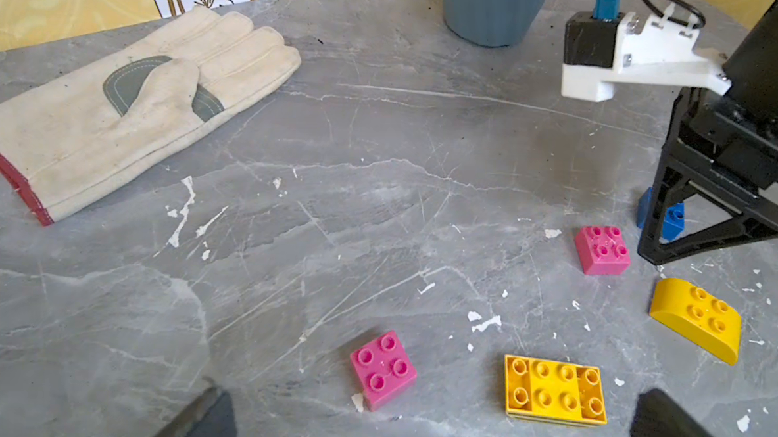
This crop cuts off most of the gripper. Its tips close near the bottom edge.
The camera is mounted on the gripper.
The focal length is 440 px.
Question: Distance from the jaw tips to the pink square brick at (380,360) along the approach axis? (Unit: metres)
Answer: about 0.129 m

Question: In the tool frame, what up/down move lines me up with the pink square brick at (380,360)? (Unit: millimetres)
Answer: down 137 mm

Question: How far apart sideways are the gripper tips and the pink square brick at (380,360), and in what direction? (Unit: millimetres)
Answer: left 28 mm

